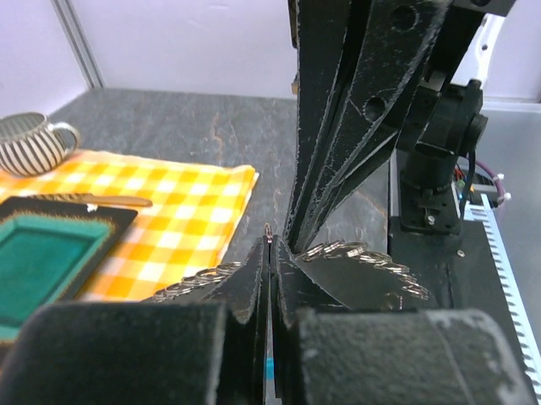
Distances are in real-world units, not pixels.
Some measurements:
spatial distance the spot at pixel (111, 293) to the spot at pixel (529, 294) = 44 cm
spatial distance the spot at pixel (385, 186) to the spot at pixel (57, 38) = 77 cm
spatial distance the spot at pixel (304, 142) to the spot at pixel (23, 88) = 78 cm
nearer the camera, the spot at pixel (304, 142) or the spot at pixel (23, 88) = the spot at pixel (304, 142)
nearer of the spot at pixel (529, 294) and the spot at pixel (385, 186) = the spot at pixel (529, 294)
range delta the spot at pixel (111, 293) minus the spot at pixel (412, 45) = 25 cm
the spot at pixel (57, 38) camera depth = 73 cm
